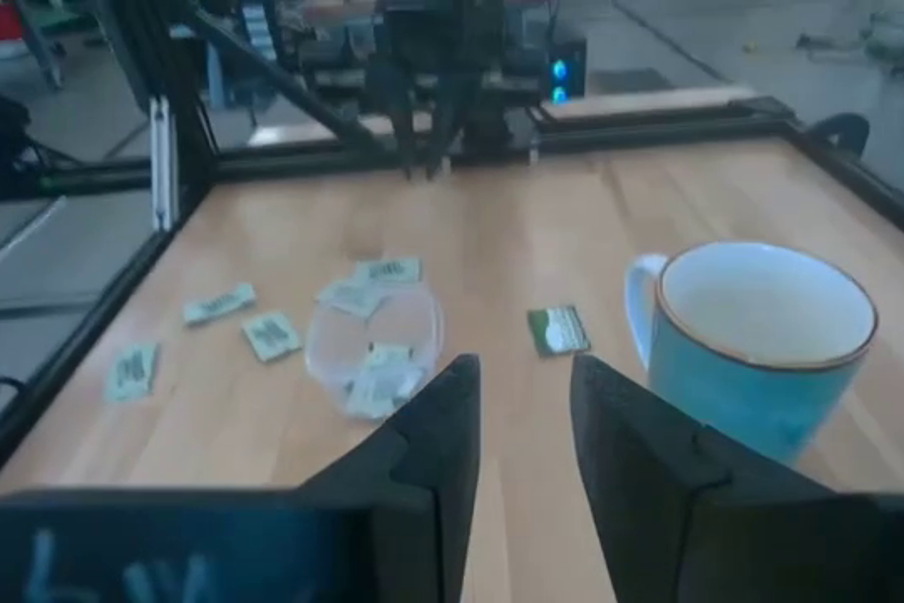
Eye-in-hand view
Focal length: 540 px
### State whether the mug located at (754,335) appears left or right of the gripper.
right

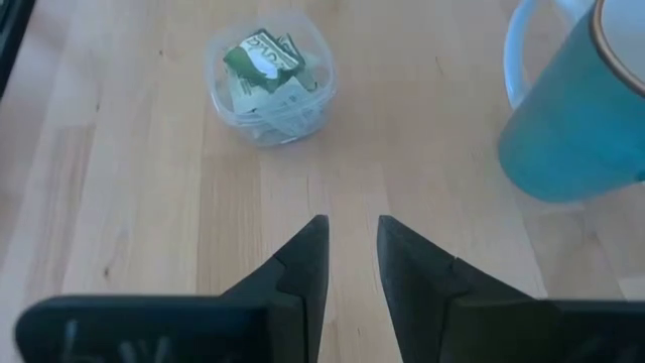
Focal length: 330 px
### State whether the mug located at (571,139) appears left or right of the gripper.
right

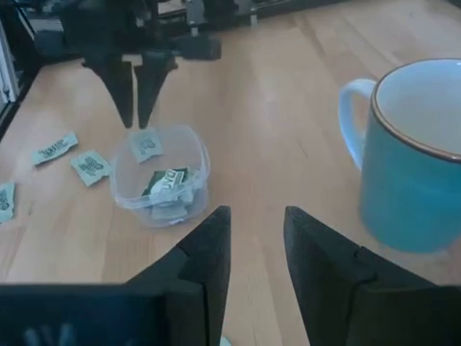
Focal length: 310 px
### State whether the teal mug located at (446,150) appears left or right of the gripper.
right

